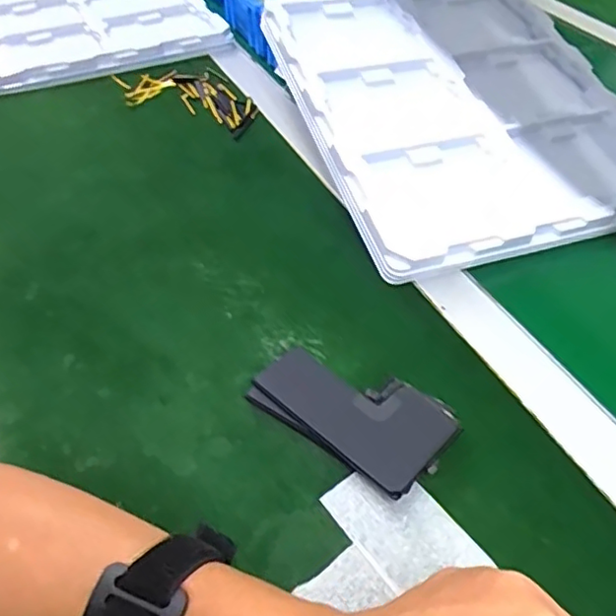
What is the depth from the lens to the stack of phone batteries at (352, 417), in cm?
36.1
